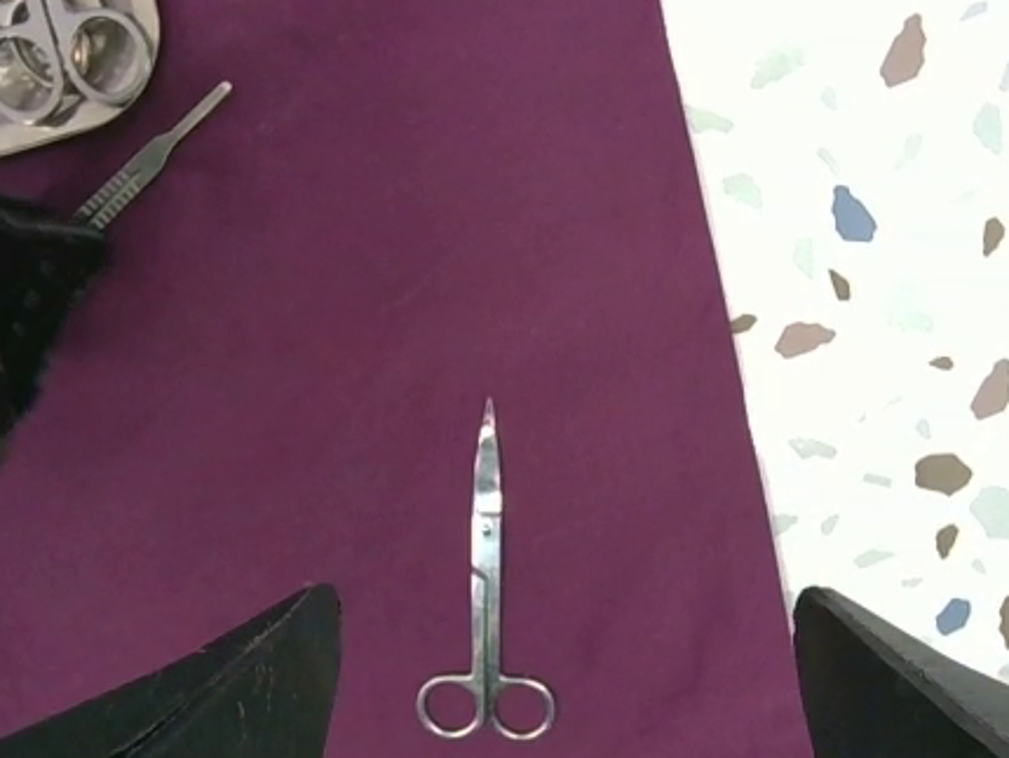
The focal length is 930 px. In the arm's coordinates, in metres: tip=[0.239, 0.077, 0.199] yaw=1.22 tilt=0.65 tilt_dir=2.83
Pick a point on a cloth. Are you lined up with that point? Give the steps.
Cloth: at (432, 210)
Where the gripper would land if lowered vertically: (587, 433)
Gap right in the picture ~ -0.053 m
Gap up in the picture ~ 0.077 m
Picture right, in the arm's axes = (cos(yaw), sin(yaw)) = (cos(1.22), sin(1.22)) = (0.344, 0.939)
Picture up, in the arm's axes = (-sin(yaw), cos(yaw)) = (-0.939, 0.344)
Move = gap right * picture right + gap up * picture up = -0.053 * (0.344, 0.939) + 0.077 * (-0.939, 0.344) = (-0.091, -0.023) m
Target = tip + move = (0.239, 0.077) + (-0.091, -0.023) = (0.148, 0.054) m
Distance to move = sqrt((-0.091)**2 + (-0.023)**2) = 0.094 m
Lined up (within 0.02 m)? 0.094 >= 0.02, so no
